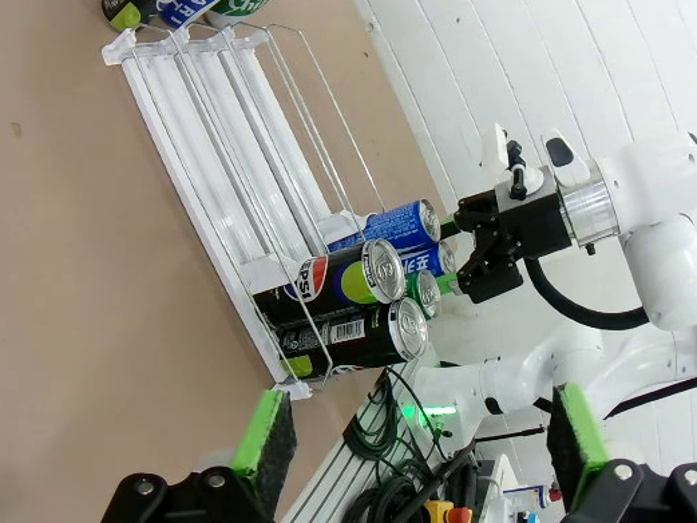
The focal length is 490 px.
The rack at pixel (x=222, y=109) appears at a camera distance of 492 mm.
The point at (x=229, y=308) lies at roughly 442 mm from the camera.
Seen from the camera, of the point at (x=161, y=139) and the point at (x=293, y=217) the further one is the point at (x=293, y=217).
Of the point at (x=531, y=397) and the point at (x=521, y=161), the shallower in depth is the point at (x=521, y=161).
The photo places the point at (x=602, y=23) at a depth of 1521 mm.
